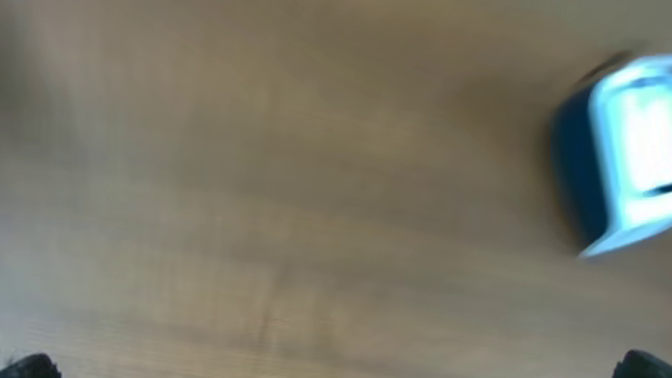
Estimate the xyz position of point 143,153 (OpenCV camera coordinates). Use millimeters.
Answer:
(-114, -21, 317)

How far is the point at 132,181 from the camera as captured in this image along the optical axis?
1.014 ft

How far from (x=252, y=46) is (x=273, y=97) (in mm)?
41

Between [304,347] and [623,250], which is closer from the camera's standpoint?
[304,347]

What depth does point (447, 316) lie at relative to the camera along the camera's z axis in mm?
339

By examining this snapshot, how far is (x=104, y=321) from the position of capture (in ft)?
0.909

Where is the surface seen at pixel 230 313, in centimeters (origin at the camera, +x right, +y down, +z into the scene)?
(-5.9, 6.9, 29.9)

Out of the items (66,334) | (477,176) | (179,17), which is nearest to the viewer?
(66,334)

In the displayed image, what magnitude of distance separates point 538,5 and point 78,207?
1.346 ft

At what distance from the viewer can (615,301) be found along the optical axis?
38.5cm

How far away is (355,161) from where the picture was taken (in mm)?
361

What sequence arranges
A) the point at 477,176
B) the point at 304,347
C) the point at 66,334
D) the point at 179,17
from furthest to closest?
the point at 477,176, the point at 179,17, the point at 304,347, the point at 66,334

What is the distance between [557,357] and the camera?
35.3 centimetres

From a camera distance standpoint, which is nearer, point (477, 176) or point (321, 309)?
point (321, 309)

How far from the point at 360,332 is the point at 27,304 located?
0.589ft

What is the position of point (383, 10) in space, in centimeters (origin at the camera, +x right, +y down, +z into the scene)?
(3.8, -14.0, 42.0)

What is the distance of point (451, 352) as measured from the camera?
33.1 cm

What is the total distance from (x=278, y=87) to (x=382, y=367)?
19.3 cm

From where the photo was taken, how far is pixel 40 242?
282 mm

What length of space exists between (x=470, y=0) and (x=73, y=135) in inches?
13.05

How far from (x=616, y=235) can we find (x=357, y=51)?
0.229 metres

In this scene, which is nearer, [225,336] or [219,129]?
[225,336]

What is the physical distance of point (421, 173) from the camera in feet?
1.226
